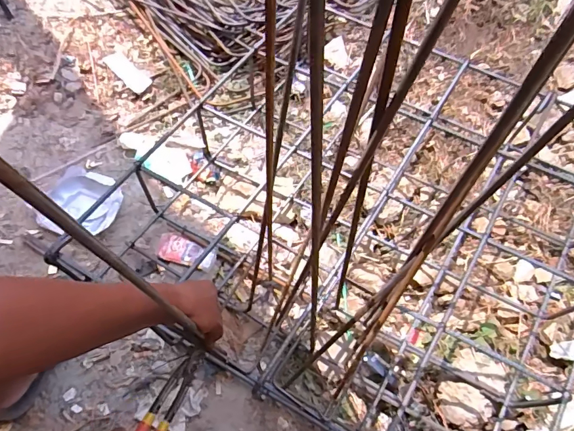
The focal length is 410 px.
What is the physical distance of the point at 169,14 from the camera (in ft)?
3.516

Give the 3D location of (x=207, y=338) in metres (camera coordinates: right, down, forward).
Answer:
(-0.111, 0.172, 0.577)

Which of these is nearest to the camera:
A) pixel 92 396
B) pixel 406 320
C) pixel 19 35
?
pixel 92 396

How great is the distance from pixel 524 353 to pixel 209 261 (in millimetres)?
632

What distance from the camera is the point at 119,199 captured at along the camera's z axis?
0.880 m

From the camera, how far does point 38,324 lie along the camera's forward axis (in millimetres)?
338

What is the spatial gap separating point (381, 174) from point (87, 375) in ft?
2.387

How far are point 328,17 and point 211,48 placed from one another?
338 mm

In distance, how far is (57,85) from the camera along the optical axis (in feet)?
3.340

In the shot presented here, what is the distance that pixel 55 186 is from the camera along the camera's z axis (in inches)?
34.97

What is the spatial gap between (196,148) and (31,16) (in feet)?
2.058

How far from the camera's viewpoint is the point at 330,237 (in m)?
0.921

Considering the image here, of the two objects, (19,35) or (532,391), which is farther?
(19,35)

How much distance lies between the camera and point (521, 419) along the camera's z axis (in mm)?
740

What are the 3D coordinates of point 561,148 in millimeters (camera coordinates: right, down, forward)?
(664, -161, 996)

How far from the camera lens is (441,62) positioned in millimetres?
1119

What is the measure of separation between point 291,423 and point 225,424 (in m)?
0.118

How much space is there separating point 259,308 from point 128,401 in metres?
0.285

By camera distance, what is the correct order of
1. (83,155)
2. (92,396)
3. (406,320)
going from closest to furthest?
(92,396) < (406,320) < (83,155)

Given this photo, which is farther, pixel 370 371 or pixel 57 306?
pixel 370 371

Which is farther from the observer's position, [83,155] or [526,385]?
[83,155]

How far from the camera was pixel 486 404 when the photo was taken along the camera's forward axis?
738 millimetres

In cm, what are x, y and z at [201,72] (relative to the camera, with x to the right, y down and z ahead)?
(-21.7, -36.4, 104.7)
